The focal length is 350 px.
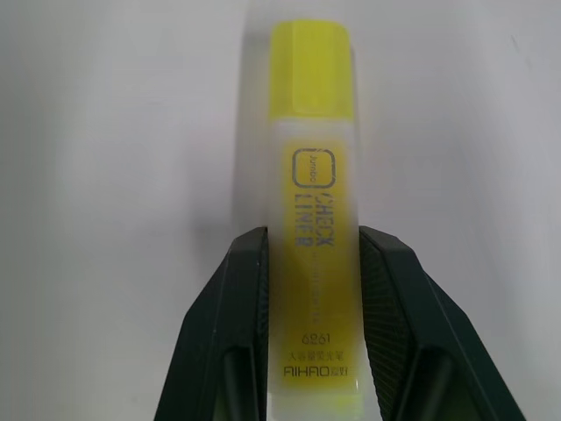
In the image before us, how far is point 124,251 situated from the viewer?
10.4 centimetres

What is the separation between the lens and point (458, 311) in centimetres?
6.4

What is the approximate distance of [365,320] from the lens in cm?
8.4

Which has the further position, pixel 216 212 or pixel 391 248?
pixel 216 212

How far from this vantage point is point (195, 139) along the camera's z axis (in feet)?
0.38

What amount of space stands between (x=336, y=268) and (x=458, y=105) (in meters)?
0.08

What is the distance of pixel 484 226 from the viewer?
116mm

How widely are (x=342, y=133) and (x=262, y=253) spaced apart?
4.1cm

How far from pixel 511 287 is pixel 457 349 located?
0.07 metres

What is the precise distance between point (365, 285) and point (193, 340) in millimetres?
43

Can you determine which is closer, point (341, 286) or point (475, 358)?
point (475, 358)

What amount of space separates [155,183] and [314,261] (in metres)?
0.06

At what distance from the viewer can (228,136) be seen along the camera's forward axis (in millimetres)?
116

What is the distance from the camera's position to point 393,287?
0.07 m

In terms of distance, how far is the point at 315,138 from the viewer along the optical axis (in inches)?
3.68

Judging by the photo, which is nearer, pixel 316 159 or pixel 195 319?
pixel 195 319

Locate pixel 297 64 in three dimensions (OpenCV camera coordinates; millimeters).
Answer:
(6, -41, 97)

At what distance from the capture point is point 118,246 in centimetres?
10.4

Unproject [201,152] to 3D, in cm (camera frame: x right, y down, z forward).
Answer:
(-2.5, -1.9, 11.4)

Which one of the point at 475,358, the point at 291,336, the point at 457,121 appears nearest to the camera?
the point at 475,358

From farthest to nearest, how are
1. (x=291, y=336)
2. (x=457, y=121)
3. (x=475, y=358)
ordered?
(x=457, y=121)
(x=291, y=336)
(x=475, y=358)

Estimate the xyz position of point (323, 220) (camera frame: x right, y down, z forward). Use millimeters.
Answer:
(12, 3, 88)
